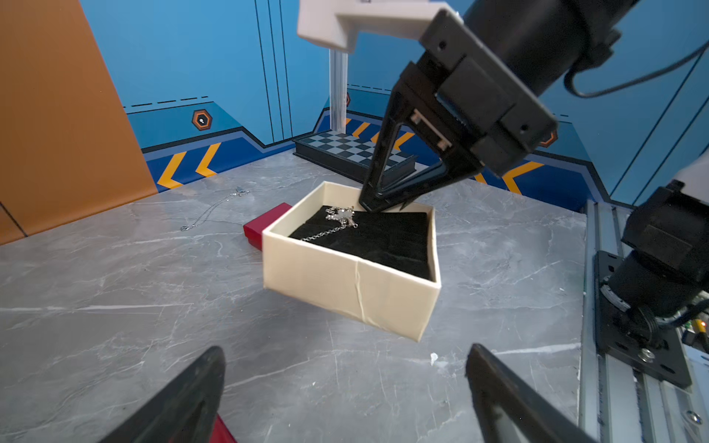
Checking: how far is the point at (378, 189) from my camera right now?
~173 mm
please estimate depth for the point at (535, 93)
~119 mm
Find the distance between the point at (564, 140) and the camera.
~536 mm
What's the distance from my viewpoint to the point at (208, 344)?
~270 mm
